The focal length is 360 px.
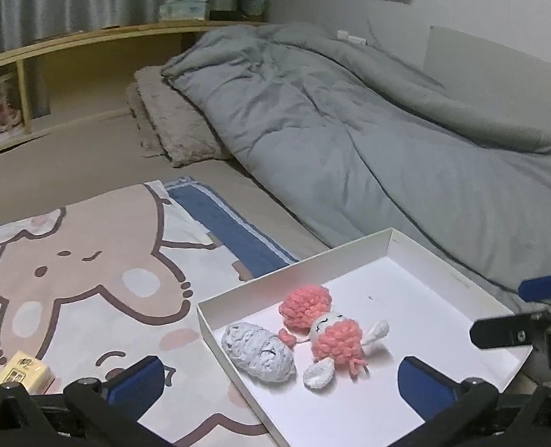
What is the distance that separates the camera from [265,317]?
409 millimetres

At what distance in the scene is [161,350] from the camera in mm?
364

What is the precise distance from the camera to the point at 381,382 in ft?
1.109

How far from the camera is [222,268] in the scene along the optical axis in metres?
0.477

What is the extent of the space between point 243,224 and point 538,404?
543mm

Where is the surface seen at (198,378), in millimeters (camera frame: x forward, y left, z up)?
(338, 81, -159)

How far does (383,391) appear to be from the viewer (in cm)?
32.9

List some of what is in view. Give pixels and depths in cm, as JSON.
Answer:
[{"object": "pale grey crocheted toy", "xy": [258, 351], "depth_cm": 32.5}, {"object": "pink crocheted doll", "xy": [330, 329], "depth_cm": 33.5}, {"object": "shallow white box", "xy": [425, 310], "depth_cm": 43.4}, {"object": "rumpled grey duvet", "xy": [377, 130], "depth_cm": 63.8}, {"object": "small yellow box", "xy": [23, 372], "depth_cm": 28.1}, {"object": "pillow", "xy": [173, 120], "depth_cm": 83.7}]

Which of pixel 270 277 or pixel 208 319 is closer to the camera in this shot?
pixel 208 319

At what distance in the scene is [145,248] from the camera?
508 millimetres

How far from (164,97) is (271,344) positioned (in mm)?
762

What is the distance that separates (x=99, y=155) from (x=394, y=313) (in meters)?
0.798

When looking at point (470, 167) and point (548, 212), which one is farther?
point (470, 167)

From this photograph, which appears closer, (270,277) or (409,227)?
(270,277)

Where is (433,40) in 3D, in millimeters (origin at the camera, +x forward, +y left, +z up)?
(876, -454, 562)

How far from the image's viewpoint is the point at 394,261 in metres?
0.523

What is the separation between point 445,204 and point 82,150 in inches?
34.20

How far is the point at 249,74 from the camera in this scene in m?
0.826
